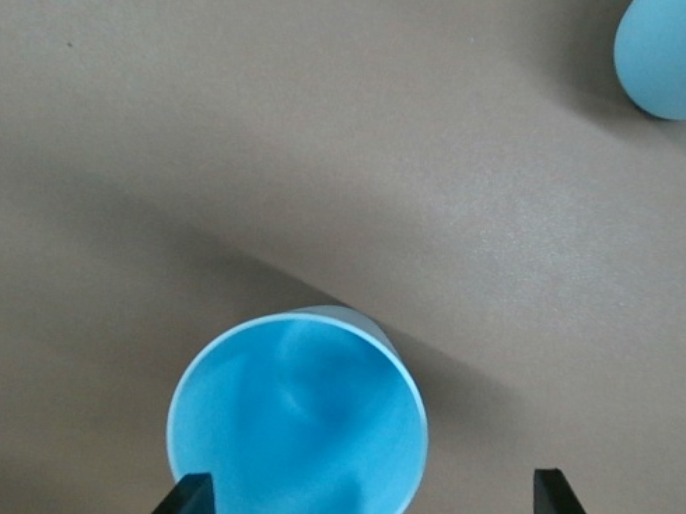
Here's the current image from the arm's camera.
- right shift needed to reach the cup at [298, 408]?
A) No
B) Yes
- A
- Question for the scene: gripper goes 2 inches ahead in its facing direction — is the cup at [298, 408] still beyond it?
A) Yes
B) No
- A
